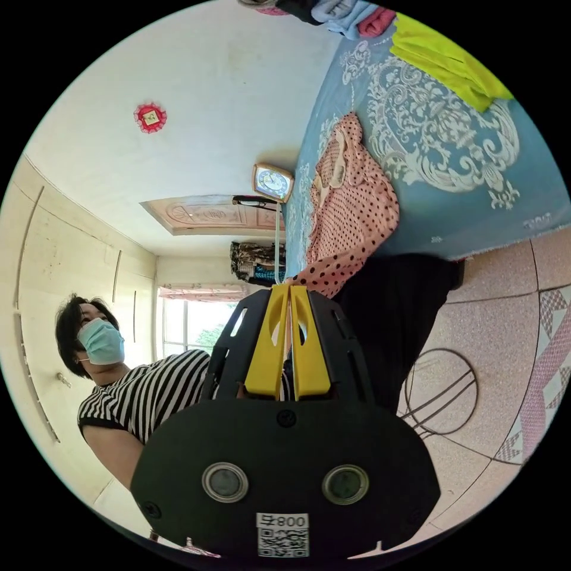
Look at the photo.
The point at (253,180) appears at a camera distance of 1063mm.
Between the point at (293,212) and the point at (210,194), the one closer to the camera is the point at (293,212).
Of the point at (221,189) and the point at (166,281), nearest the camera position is the point at (221,189).
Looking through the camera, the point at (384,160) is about 209mm away.
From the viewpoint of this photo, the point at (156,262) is 2651mm away.
